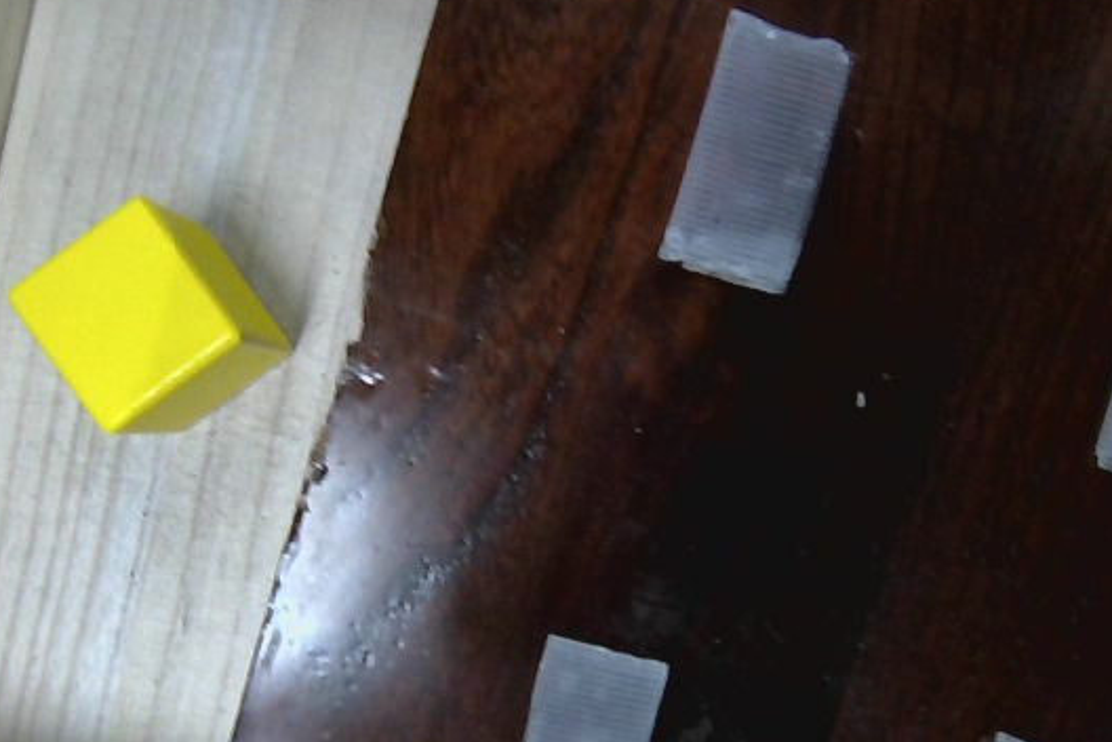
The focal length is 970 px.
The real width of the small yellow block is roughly 61 millimetres.
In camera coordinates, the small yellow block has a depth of 274 millimetres.
